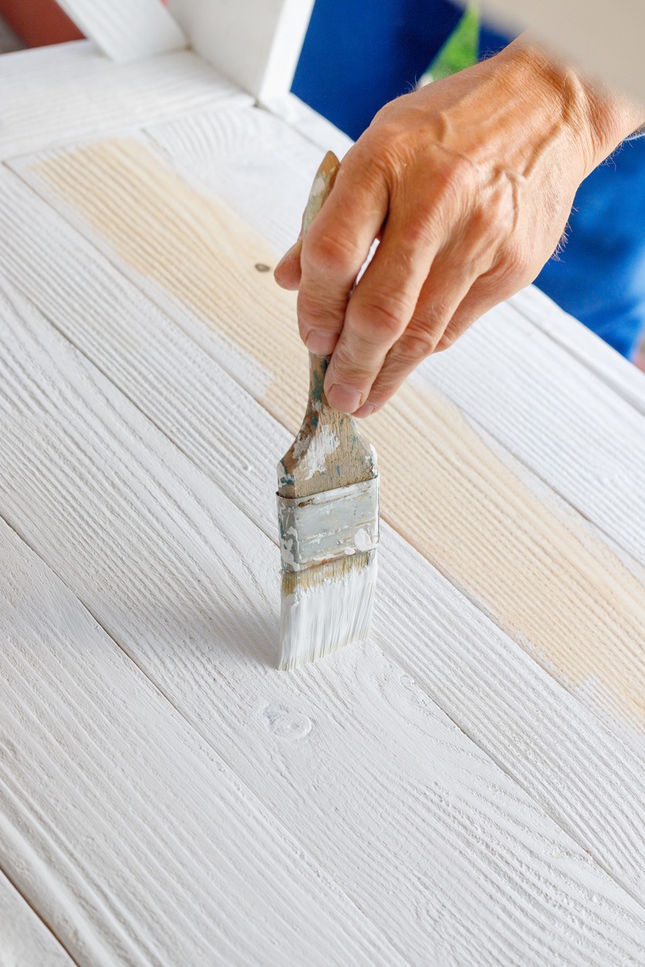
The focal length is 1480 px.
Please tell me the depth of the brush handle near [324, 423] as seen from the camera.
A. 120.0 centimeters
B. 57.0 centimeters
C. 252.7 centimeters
B. 57.0 centimeters
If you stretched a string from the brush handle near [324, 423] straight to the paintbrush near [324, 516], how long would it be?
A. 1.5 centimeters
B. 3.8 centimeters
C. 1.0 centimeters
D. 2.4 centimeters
B. 3.8 centimeters
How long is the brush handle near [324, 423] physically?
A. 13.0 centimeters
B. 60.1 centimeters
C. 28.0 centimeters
A. 13.0 centimeters
